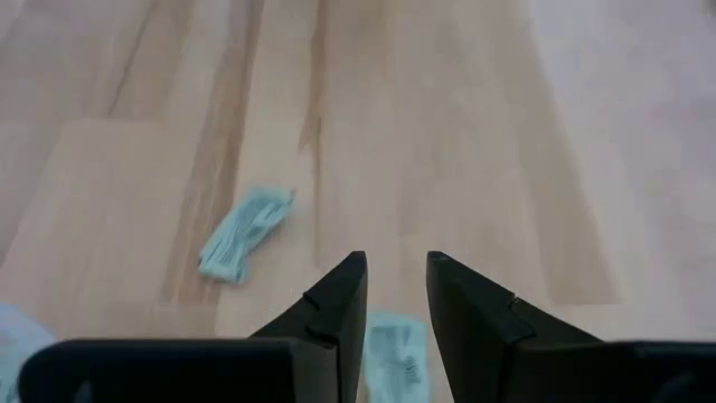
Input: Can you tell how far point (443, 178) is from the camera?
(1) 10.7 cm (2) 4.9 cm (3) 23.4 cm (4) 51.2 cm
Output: 3
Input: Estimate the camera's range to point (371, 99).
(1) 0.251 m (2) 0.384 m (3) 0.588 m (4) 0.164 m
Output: 1
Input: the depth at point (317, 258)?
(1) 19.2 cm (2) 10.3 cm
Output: 1
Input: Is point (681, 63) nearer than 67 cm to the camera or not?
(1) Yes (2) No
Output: 1
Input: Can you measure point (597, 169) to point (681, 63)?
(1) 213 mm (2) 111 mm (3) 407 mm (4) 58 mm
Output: 1
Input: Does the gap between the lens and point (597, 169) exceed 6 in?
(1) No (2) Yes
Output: 2
